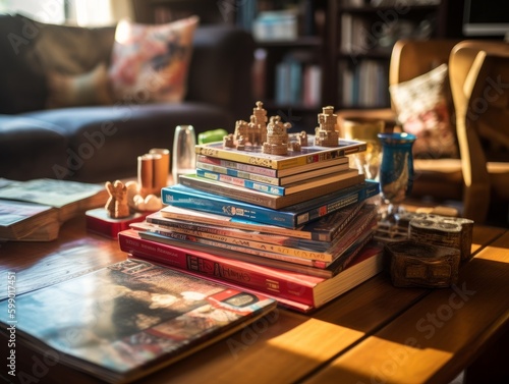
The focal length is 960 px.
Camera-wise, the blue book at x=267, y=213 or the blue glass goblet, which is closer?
the blue book

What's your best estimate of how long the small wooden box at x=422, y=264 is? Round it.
0.1 m

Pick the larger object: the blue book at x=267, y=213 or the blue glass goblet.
the blue book

